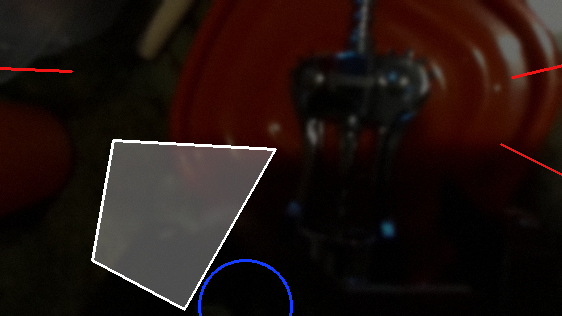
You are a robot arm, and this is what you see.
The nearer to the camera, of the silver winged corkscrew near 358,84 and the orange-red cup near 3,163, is the silver winged corkscrew.
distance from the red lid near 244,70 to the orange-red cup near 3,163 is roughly 5.1 in
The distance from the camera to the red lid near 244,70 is 8.3 in.
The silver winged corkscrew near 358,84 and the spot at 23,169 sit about 7.1 in from each other.
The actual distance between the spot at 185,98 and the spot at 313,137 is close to 2.8 in.
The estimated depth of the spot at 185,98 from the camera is 8.5 in.
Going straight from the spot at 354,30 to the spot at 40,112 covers 7.5 in.
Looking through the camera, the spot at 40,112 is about 10.0 in away.
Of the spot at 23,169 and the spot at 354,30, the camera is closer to the spot at 354,30.
